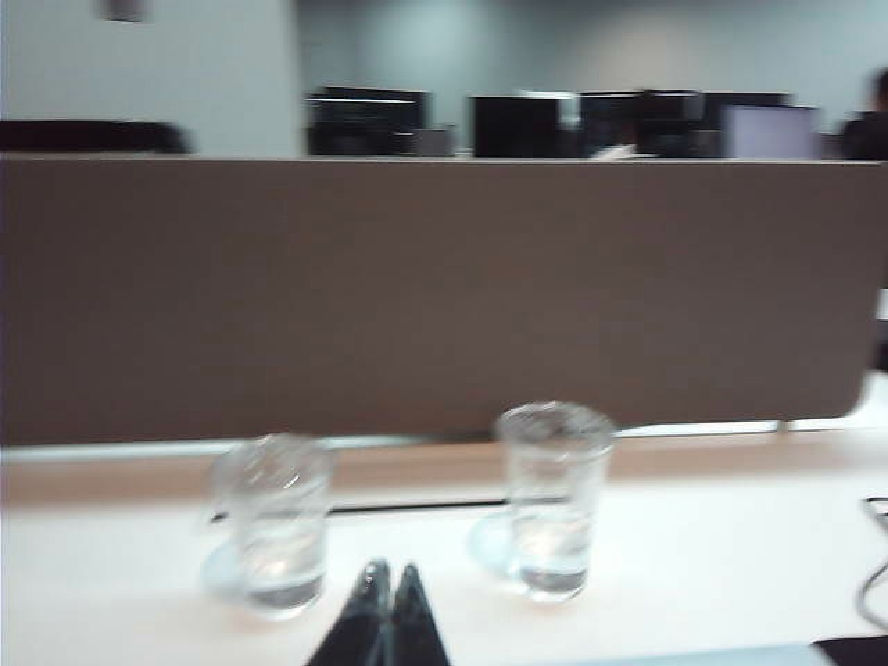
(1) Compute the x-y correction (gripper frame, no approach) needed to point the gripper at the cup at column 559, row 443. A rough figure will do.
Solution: It's 9 cm right and 23 cm down.
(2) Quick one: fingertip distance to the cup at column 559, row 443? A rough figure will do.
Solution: About 40 cm straight-line.
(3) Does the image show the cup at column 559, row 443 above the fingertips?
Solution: Yes.
